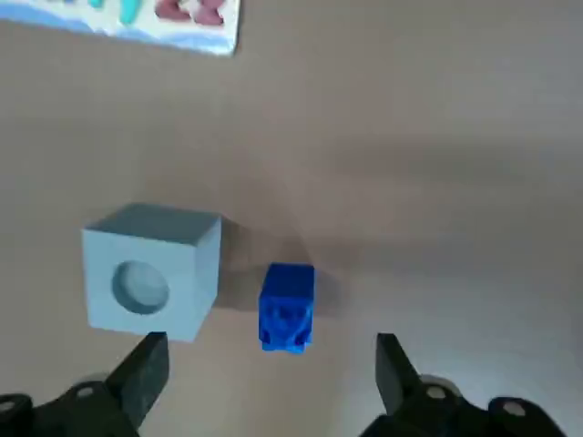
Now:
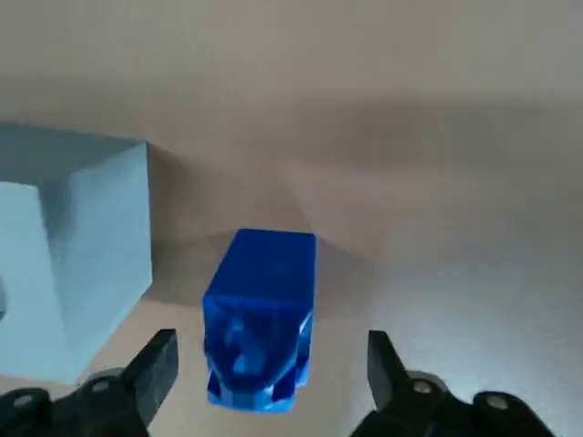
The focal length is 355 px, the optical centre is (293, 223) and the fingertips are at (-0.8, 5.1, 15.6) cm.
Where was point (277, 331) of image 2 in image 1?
[296, 314]
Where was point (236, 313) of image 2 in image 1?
[276, 305]
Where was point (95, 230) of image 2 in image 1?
[203, 265]
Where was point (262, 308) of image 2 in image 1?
[288, 302]
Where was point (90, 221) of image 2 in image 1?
[203, 260]
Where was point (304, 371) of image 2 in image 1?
[308, 336]
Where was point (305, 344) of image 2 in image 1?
[309, 321]
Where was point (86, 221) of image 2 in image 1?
[202, 261]
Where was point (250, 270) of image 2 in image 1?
[280, 285]
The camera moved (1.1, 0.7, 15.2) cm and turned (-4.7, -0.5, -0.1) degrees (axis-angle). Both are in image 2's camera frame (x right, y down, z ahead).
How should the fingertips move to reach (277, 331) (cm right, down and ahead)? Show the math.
Match in image 1: (296, 314)
Lens distortion: small
With the camera's turn undone = (296, 314) rotated by (4.7, 0.5, 0.1) degrees = (299, 284)
Shift in y = 284 - 331 = -47 px
Pixels from centre = 284 - 223 = 61 px
Depth = (focal length × move down - pixels from centre × move ahead) / shift = (355 × 0.7 - 61 × 15.2) / (-47) = (248.5 - 927.2) / (-47) = -678.7 / (-47) = 14.4 cm
Right of the camera = (x - centre x) × depth / focal length = (277 - 293) × 14.4 / 355 = -0.6 cm
Down from the camera = (y - centre y) × depth / focal length = (331 - 223) × 14.4 / 355 = 4.4 cm
Offset = (right, down, depth) - fingertips = (-0.6, 4.4, 14.4) - (-0.8, 5.1, 15.6) = (0.2, -0.7, -1.2) cm
Between the fingers? yes
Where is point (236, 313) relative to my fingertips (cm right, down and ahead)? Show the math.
Match in image 1: (276, 305)
Lens distortion: small
With the camera's turn undone = (276, 305) rotated by (4.7, 0.5, 0.1) degrees = (279, 275)
Shift in x = 279 - 236 = 43 px
Pixels from centre = 279 - 293 = -14 px
Depth = (focal length × move right - pixels from centre × move ahead) / shift = (355 × 1.1 - (-14) × 15.2) / 43 = (390.5 - (-212.8)) / 43 = 603.3 / 43 = 14.0 cm
Right of the camera = (x - centre x) × depth / focal length = (236 - 293) × 14.0 / 355 = -2.2 cm
Down from the camera = (y - centre y) × depth / focal length = (313 - 223) × 14.0 / 355 = 3.5 cm
Offset = (right, down, depth) - fingertips = (-2.2, 3.5, 14.0) - (-0.8, 5.1, 15.6) = (-1.4, -1.6, -1.6) cm
Between the fingers? maybe
